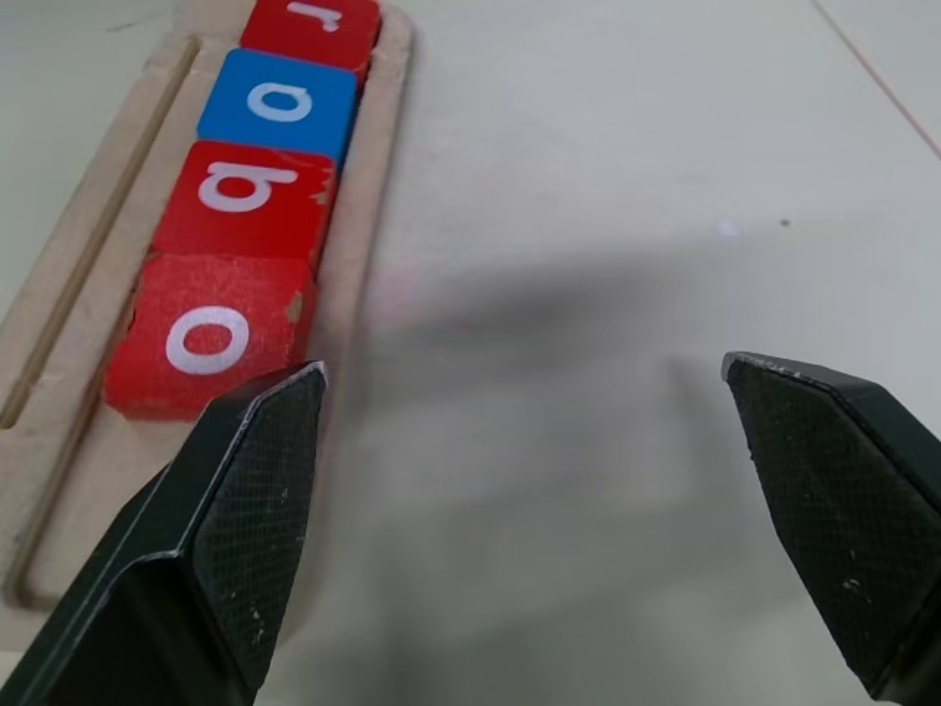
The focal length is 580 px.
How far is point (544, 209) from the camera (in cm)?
14.8
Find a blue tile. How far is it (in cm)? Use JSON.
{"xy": [269, 102], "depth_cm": 13.7}
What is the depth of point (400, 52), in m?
0.165
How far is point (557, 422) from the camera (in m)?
0.119
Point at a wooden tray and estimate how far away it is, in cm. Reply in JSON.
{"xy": [74, 459], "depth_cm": 9.8}
